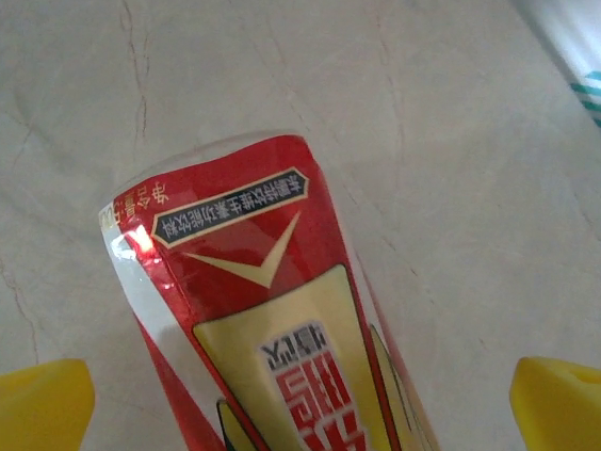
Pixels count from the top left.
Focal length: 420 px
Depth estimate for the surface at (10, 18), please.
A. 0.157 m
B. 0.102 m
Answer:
A
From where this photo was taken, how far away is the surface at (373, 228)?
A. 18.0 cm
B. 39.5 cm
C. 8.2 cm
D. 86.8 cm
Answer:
A
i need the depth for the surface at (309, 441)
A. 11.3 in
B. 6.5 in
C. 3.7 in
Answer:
C
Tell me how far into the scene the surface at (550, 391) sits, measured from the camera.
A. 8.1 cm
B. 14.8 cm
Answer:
A
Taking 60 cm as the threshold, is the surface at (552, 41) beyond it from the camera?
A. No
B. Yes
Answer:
A
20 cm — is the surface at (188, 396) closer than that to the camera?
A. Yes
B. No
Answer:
A
